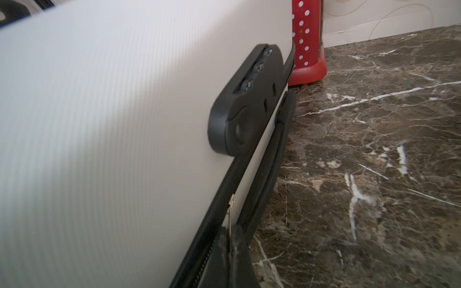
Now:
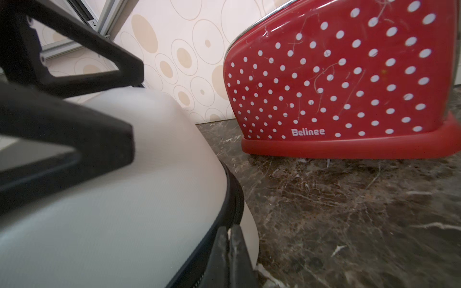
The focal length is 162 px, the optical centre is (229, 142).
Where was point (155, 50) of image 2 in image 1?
out of view
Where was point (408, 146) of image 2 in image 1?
[301, 75]
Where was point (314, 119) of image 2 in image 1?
hidden
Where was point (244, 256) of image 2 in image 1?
on the gripper
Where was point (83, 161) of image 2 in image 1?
moved
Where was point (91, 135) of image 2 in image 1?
moved
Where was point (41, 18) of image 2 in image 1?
moved
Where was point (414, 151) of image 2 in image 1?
[304, 78]
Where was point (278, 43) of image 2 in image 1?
out of view
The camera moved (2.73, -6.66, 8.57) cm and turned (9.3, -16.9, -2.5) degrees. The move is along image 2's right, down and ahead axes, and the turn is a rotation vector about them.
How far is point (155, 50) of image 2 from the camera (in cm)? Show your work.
In image 1: out of view, so can't triangulate
Estimated depth ≈ 55.8 cm
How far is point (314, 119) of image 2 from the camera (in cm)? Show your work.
In image 1: hidden, so can't triangulate
Estimated depth ≈ 21.2 cm
